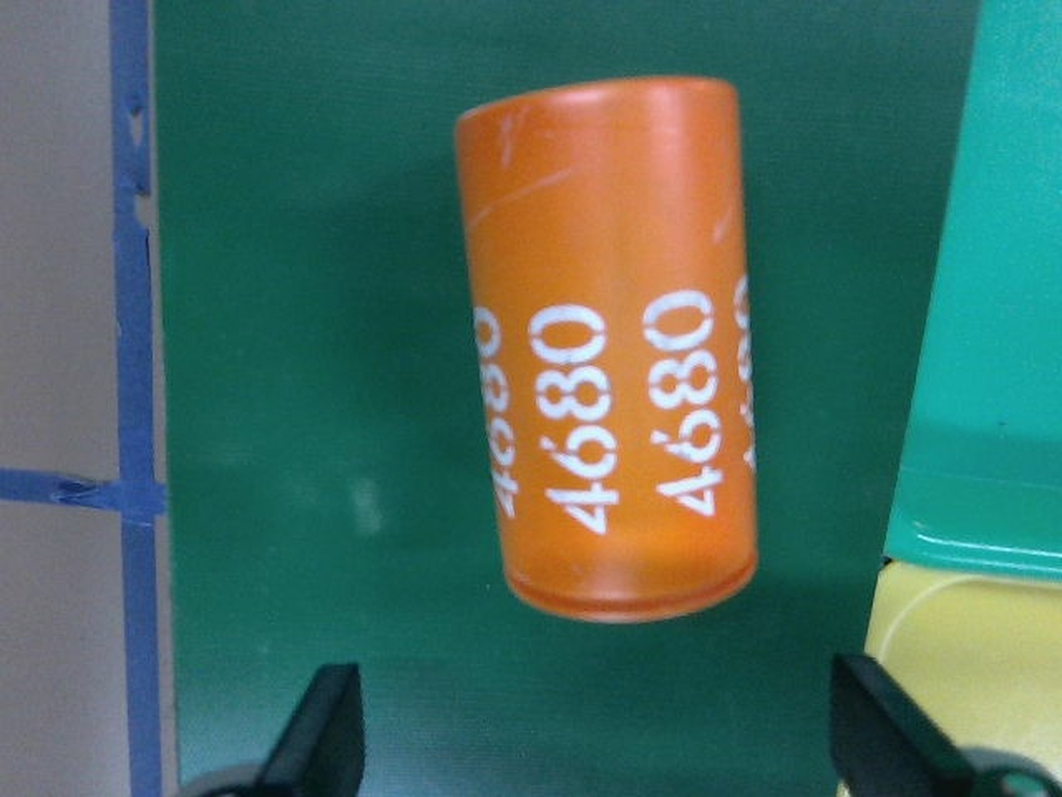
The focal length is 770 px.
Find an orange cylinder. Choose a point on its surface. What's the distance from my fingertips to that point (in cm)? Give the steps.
Where the fingertips would meet: pixel (592, 681), depth ≈ 16.0 cm
Orange cylinder: pixel (603, 208), depth ≈ 11.2 cm
Ahead = object depth - fingertip depth = 11.2 - 16.0 = -4.8 cm
Right of the fingertips ≈ -0.2 cm
Down from the fingertips ≈ -8.7 cm
Total distance = √(ahead² + right² + down²) = √((-4.8)² + (-0.2)² + (-8.7)²) = 9.9 cm
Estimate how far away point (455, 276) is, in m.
0.149
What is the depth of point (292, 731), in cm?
11.9
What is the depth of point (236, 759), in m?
0.169
